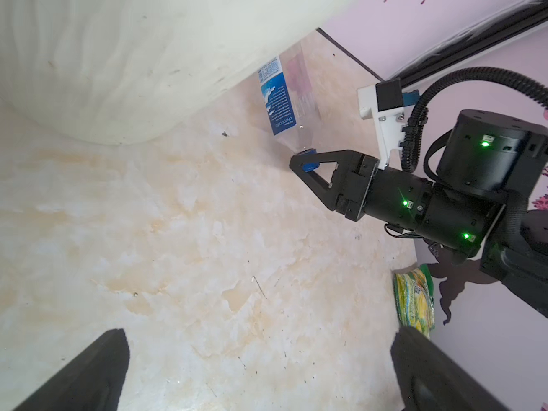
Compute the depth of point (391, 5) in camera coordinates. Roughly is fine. 617 mm
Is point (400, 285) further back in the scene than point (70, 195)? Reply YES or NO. YES
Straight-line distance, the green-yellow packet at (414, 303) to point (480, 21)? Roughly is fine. 651 mm
